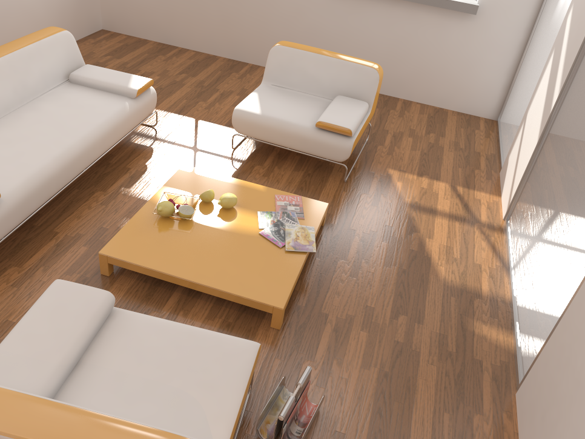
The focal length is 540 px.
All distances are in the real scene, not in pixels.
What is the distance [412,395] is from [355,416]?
0.31m

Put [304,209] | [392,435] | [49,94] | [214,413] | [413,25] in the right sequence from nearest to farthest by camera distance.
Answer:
[214,413] < [392,435] < [304,209] < [49,94] < [413,25]

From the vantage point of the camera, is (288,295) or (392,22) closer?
(288,295)

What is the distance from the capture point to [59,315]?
2.03 meters

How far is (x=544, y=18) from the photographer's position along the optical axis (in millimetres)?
4369

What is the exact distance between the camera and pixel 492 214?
3834 mm

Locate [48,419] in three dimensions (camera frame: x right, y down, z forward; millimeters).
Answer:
(-656, 537, 1440)

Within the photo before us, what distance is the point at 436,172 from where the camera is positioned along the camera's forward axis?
166 inches

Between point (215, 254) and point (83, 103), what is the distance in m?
1.57

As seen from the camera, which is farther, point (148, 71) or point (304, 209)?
point (148, 71)

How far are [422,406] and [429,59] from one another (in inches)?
143

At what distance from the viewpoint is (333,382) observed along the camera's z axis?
8.12 feet

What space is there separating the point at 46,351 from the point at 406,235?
2.29 meters

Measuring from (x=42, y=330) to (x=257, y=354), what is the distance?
806 millimetres

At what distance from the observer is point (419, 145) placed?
4582 mm

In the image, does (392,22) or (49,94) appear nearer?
(49,94)

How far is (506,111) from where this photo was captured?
4.91 meters

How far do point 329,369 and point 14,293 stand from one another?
5.23 ft

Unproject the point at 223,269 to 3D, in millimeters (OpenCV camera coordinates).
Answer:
(-355, 256, 2771)

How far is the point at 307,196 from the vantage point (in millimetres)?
3708

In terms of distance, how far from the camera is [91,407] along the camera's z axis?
5.96 feet

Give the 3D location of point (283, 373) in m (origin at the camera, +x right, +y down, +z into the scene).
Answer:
(-0.04, 0.71, 2.48)

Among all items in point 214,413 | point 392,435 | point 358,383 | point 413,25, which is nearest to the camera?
point 214,413
